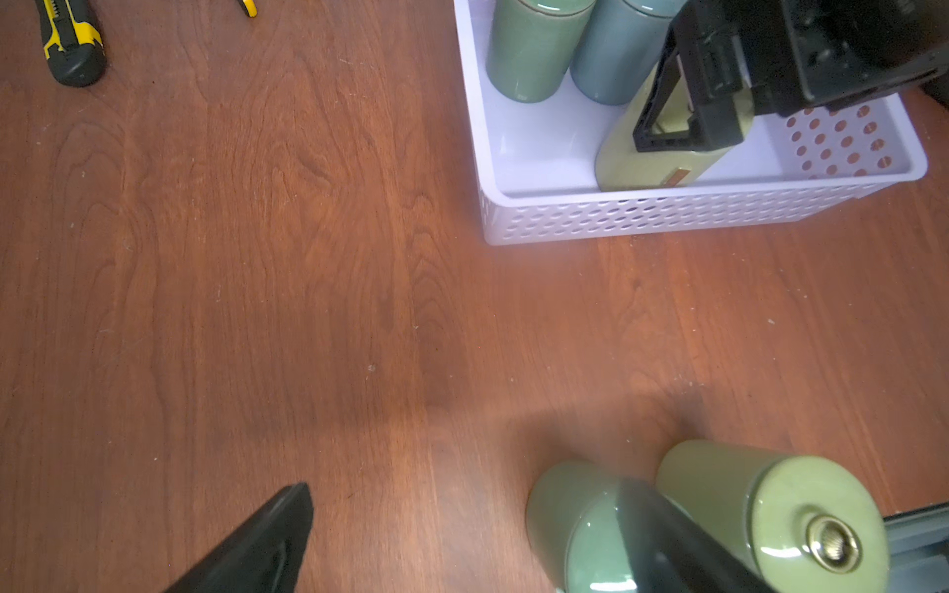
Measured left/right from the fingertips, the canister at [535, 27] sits 2.1 in right.
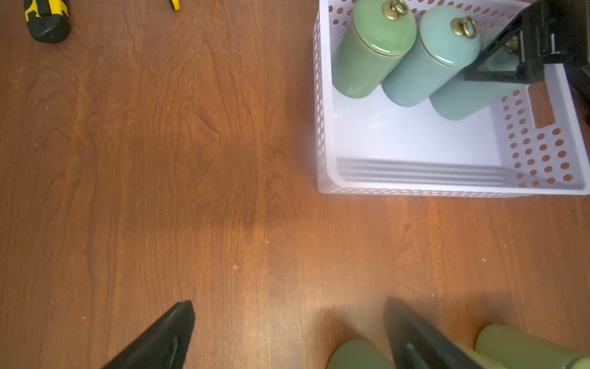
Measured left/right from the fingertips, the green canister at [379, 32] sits 3.9 in right.
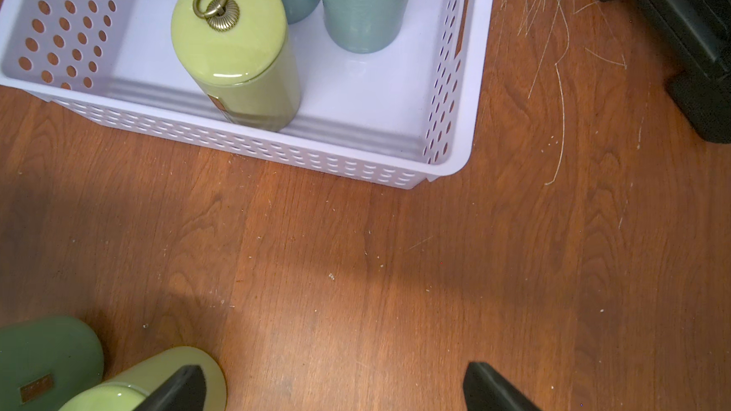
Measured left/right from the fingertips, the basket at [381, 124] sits 1.6 in right.
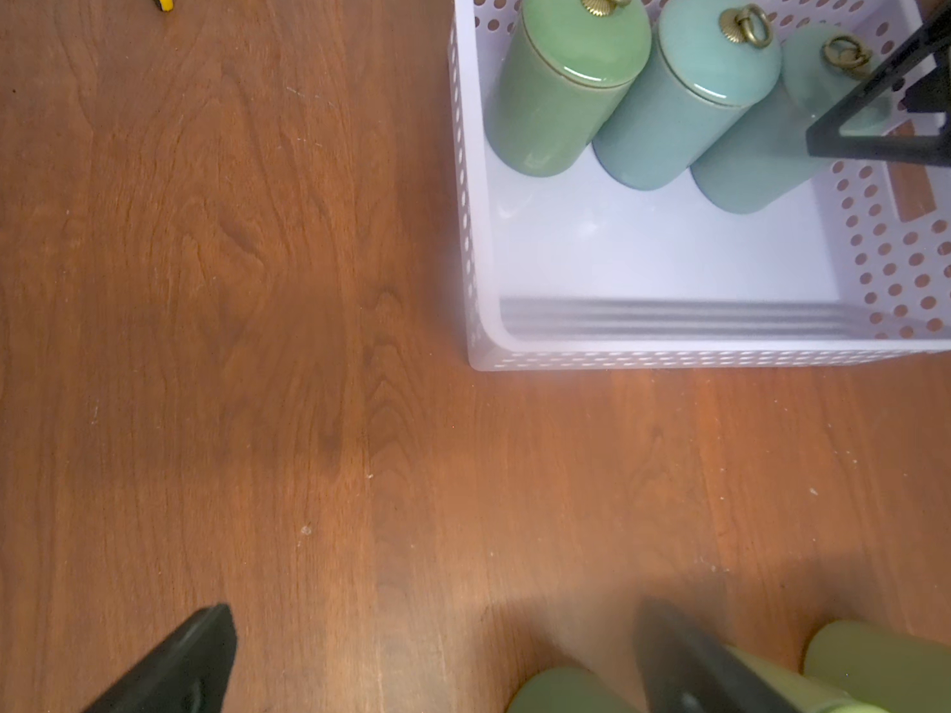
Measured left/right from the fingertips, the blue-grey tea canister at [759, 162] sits 8.8 in right.
